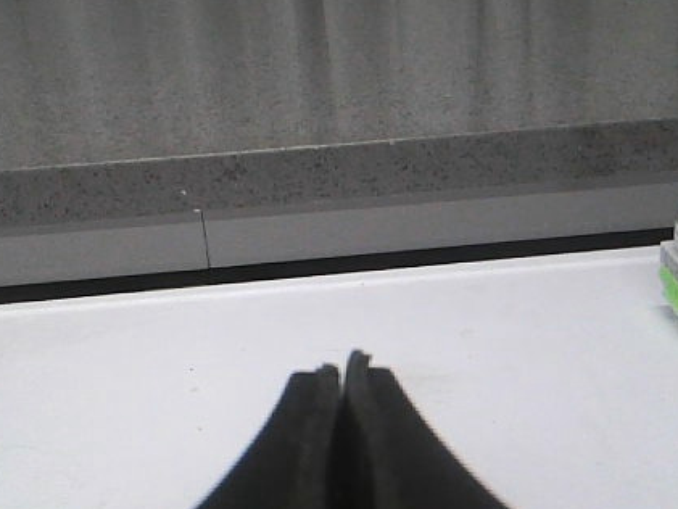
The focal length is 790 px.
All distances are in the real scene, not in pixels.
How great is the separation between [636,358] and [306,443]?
0.385 metres

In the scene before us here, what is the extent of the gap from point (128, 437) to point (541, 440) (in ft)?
0.684

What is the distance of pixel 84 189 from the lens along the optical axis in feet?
1.637

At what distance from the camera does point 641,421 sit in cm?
39.8

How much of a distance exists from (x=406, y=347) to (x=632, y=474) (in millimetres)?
144

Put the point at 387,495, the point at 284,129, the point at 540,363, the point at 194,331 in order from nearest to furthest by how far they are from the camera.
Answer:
the point at 387,495 → the point at 540,363 → the point at 194,331 → the point at 284,129

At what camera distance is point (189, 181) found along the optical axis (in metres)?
0.501

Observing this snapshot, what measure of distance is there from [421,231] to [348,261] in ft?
0.182

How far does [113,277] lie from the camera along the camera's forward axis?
548 millimetres

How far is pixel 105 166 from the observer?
0.493 m

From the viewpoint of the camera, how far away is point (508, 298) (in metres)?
0.504

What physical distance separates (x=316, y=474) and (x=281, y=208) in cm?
43.5

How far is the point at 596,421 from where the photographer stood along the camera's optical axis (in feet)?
1.311

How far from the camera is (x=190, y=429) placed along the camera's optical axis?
0.412m

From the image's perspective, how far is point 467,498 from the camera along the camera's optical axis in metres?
0.082

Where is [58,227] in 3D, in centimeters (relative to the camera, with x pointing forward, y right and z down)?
(51.8, -18.3, -1.7)

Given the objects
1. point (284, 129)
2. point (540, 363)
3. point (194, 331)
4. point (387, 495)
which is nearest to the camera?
point (387, 495)

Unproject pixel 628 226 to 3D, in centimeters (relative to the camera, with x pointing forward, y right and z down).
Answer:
(54.4, 19.9, -1.9)

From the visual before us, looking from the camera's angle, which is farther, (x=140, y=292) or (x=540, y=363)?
(x=140, y=292)

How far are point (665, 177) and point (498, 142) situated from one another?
0.391 feet

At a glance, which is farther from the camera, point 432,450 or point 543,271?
point 543,271

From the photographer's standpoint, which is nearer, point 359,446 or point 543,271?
point 359,446

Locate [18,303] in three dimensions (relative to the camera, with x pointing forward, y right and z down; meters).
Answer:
(0.536, -0.216, 0.033)
